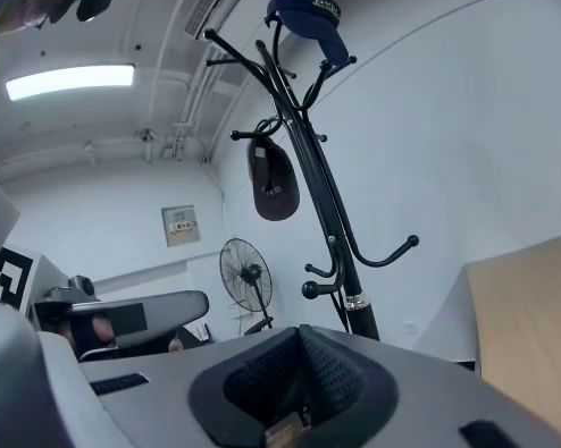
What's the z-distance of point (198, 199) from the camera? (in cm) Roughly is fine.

Approx. 252 cm

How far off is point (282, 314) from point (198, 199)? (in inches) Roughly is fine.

Approx. 80 in

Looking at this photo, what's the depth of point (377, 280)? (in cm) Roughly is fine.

Approx. 100 cm

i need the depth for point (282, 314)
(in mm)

Approx. 1895 mm

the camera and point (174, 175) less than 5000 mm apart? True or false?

True

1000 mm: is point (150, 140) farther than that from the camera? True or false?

True

